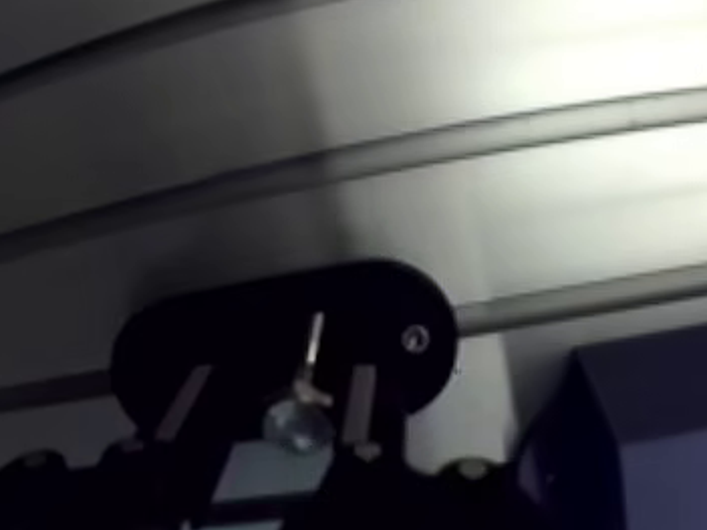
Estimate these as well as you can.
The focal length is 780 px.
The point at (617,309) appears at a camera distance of 0.210 metres.
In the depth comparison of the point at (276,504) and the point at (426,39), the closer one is the point at (426,39).
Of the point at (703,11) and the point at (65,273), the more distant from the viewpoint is the point at (65,273).
